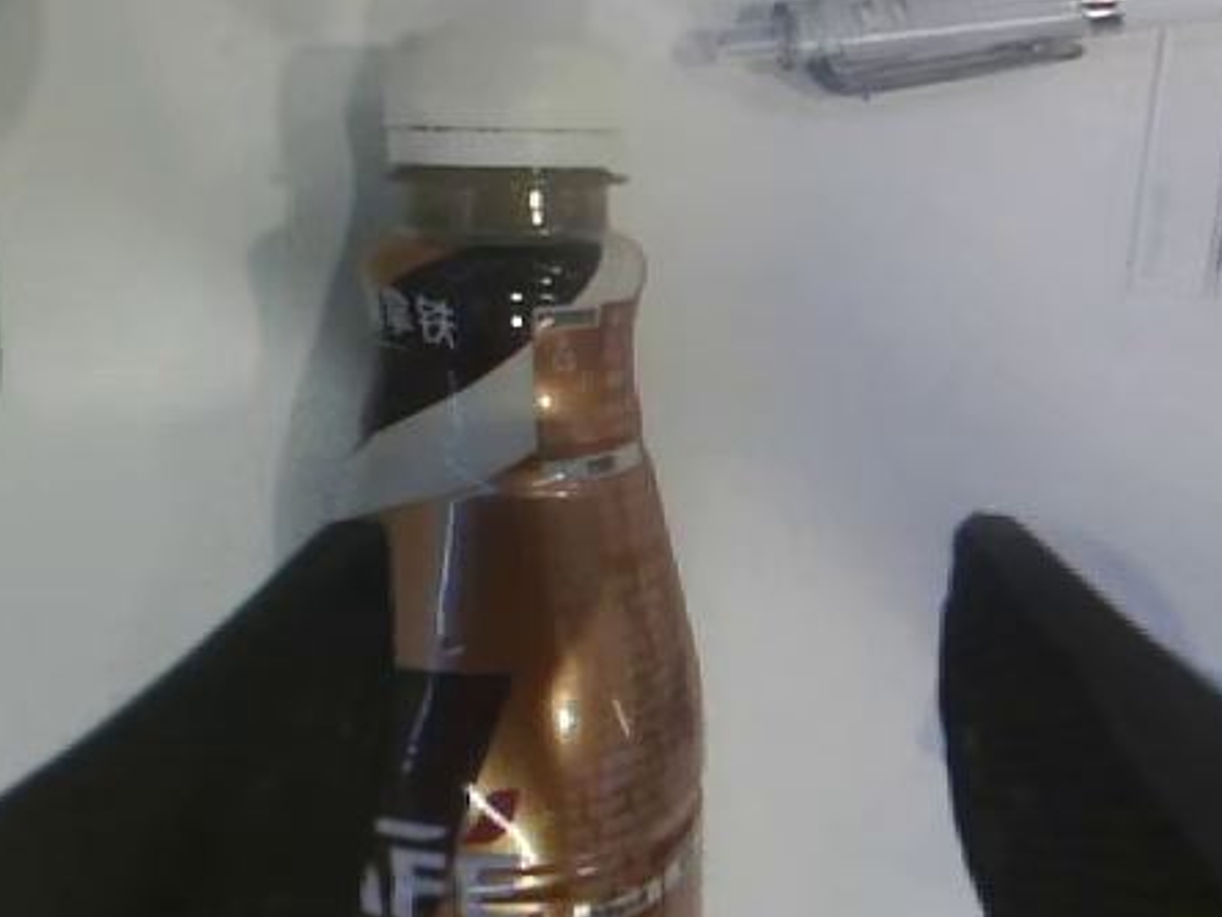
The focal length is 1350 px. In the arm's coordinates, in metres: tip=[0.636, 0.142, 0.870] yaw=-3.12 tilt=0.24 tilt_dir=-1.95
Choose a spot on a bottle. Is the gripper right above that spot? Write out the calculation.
Bottle: pixel (542, 786)
Where the gripper would land: (624, 443)
Gap right in the picture ≈ -0.011 m
Gap up in the picture ≈ -0.038 m
Picture right, in the arm's axes = (cos(yaw), sin(yaw)) = (cos(-3.12), sin(-3.12)) = (-1.000, -0.022)
Picture up, in the arm's axes = (-sin(yaw), cos(yaw)) = (0.022, -1.000)
Move = gap right × picture right + gap up × picture up = -0.011 × (-1.000, -0.022) + (-0.038) × (0.022, -1.000) = (0.010, 0.038) m
Target = tip + move = (0.636, 0.142) + (0.010, 0.038) = (0.646, 0.180) m
Length of the move = √(0.010² + 0.038²) = 0.039 m
Lined up (within 0.02 m)? 0.039 ≥ 0.02, so no
